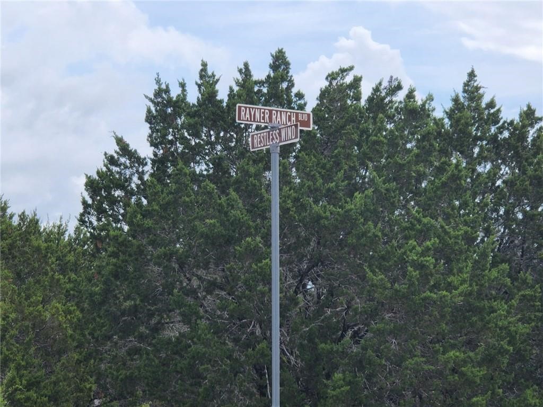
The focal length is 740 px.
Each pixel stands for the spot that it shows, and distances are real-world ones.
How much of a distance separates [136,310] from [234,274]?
16.7 feet

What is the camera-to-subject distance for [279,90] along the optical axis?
100ft

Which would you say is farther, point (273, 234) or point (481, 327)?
point (481, 327)

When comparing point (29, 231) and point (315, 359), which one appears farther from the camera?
point (29, 231)

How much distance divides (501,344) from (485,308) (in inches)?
52.4

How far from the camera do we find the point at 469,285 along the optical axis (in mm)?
26422

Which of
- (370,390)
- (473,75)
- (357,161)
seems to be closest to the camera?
(370,390)

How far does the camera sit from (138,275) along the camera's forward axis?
91.5 ft

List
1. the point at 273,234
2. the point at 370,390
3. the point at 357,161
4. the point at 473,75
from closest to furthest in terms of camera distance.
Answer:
the point at 273,234
the point at 370,390
the point at 357,161
the point at 473,75

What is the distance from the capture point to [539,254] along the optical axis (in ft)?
100

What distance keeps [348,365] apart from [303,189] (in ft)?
22.0

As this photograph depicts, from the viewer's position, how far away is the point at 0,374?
31.2 m

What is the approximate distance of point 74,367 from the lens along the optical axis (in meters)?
32.4

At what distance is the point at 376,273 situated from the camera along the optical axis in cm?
2536

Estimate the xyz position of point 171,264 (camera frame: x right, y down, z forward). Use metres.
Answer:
(-3.66, 2.24, 27.03)

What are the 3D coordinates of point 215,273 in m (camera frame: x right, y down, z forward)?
(-2.12, 2.64, 27.69)

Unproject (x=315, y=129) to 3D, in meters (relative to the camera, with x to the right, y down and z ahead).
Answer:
(1.78, -3.01, 30.00)

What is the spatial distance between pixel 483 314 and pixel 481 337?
2.62 ft

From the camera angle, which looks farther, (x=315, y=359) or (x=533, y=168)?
(x=533, y=168)

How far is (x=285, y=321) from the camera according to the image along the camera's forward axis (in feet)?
84.8

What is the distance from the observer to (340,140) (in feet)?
96.4

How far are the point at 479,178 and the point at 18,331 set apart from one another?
68.5ft

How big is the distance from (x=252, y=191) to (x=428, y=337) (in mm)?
8394
